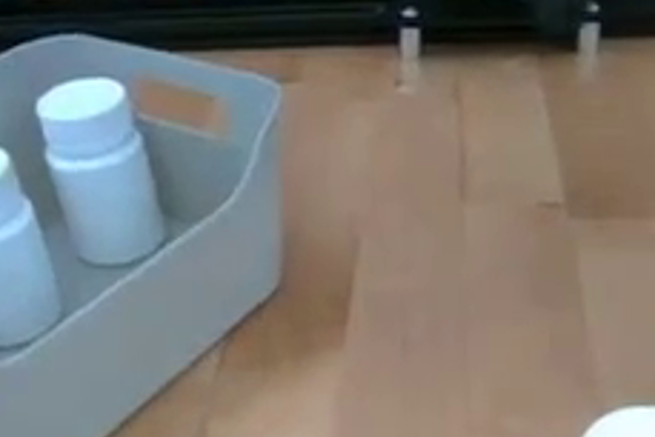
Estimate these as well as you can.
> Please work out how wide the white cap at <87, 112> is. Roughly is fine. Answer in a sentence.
The physical width of the white cap at <87, 112> comes out to 3 centimeters.
